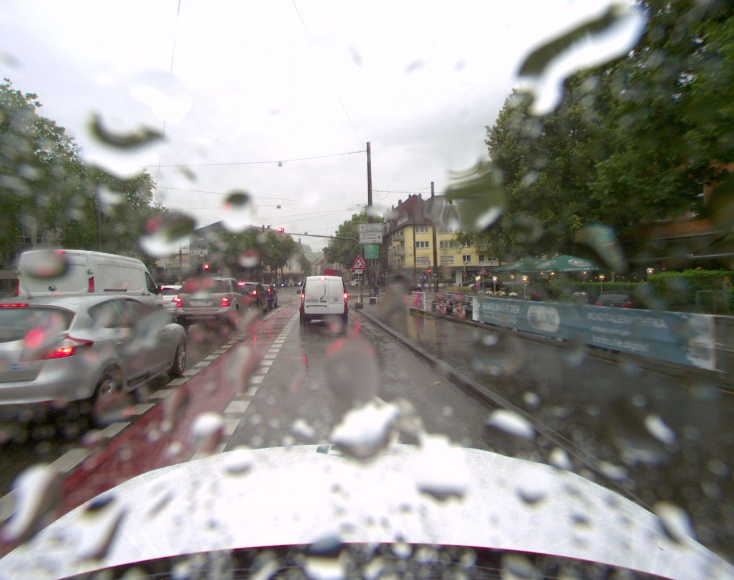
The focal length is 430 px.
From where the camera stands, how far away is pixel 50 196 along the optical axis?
36284mm

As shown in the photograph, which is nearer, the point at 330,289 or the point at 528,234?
the point at 330,289

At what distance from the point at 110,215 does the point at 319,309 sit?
180ft

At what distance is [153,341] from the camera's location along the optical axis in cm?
588

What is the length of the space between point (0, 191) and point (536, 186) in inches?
1638

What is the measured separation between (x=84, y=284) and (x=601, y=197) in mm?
13678

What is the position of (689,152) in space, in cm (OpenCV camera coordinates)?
(680, -289, 944)

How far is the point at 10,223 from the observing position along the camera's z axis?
36220mm

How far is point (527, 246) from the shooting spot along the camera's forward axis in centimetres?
3289

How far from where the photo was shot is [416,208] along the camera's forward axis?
31968 millimetres

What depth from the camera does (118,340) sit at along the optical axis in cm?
477

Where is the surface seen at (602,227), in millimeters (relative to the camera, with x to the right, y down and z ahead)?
(16604, -4430, 31462)

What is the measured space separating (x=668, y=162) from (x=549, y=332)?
5.74 metres

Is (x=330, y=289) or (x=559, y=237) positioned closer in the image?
(x=330, y=289)

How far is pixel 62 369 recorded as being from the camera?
403 centimetres

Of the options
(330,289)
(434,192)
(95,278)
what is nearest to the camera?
(95,278)

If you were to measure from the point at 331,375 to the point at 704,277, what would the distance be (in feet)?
73.5

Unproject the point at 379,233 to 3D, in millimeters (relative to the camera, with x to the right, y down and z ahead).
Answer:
(821, -4193, 32458)

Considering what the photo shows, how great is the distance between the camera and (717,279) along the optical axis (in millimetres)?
24829

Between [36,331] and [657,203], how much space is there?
12900 millimetres

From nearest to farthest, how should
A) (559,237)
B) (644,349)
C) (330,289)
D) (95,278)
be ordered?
(644,349) < (95,278) < (330,289) < (559,237)

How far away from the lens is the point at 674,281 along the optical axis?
2450cm

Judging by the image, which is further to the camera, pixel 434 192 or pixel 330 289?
pixel 434 192
